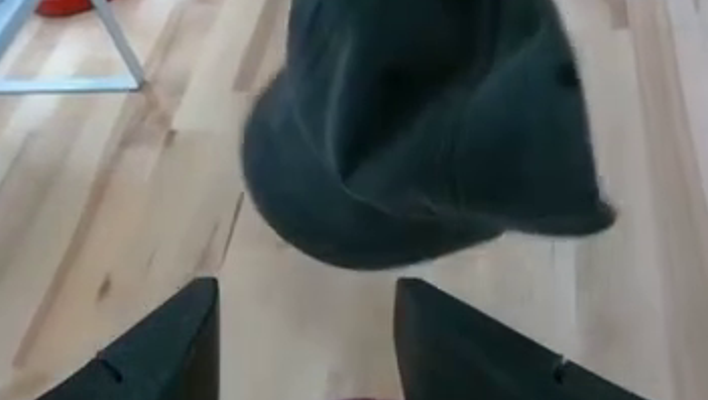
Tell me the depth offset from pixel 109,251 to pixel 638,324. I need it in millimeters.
Approximately -82 mm
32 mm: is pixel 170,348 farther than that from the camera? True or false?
True
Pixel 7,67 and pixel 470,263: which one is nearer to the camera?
Pixel 470,263
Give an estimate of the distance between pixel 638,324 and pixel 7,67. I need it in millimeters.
Approximately 605 mm
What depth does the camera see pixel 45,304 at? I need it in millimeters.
Approximately 445 mm
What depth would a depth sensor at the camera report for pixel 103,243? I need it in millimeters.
Approximately 472 mm
